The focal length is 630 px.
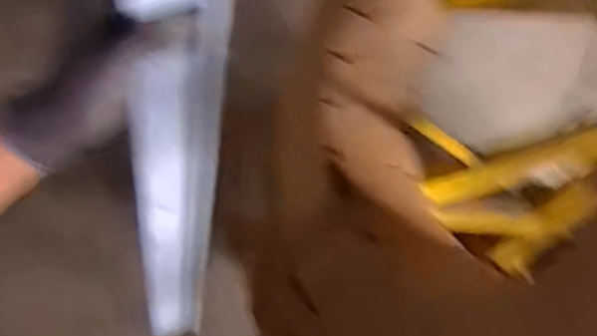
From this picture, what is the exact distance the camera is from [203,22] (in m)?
0.35

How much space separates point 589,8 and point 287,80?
0.66 meters

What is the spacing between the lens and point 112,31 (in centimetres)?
34.5

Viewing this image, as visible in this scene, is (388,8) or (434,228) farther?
(434,228)

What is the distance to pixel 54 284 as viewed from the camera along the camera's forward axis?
5.663 feet

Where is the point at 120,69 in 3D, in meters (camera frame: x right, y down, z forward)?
(-0.103, -0.057, 0.355)

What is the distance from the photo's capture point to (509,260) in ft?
3.91

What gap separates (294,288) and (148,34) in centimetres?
117.3

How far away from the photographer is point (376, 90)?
104.1 centimetres

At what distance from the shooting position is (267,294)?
1478 mm

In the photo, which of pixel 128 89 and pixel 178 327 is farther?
pixel 178 327

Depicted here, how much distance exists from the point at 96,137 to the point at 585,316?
3.502 ft

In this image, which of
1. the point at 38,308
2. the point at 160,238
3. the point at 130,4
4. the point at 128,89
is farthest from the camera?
the point at 38,308

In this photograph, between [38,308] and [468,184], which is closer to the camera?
[468,184]

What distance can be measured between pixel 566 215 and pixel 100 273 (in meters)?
1.20

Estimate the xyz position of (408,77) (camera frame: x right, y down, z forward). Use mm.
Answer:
(173, -147, 1045)

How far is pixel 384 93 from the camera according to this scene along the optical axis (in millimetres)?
1050

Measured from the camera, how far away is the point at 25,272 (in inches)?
67.75

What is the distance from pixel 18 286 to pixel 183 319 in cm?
107.4

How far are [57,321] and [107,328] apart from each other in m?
0.14

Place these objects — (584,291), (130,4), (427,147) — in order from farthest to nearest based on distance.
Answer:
(584,291) > (427,147) > (130,4)

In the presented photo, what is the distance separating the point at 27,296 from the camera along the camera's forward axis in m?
1.70

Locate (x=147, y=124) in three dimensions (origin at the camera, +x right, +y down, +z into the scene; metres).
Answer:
(-0.102, -0.029, 0.415)
